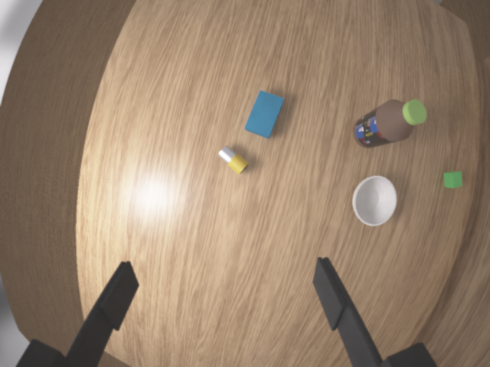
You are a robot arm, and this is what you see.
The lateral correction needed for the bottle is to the right.
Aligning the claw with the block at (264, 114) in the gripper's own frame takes 5.4 centimeters right and 6.8 centimeters up.
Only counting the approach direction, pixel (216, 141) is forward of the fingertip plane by 32.3 centimeters.
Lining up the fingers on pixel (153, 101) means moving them 16.6 centimeters left and 10.3 centimeters up.
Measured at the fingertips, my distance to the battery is 28.3 centimeters.
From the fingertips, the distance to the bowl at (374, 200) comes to 36.4 centimeters.
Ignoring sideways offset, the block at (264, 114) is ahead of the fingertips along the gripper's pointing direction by 29.7 centimeters.
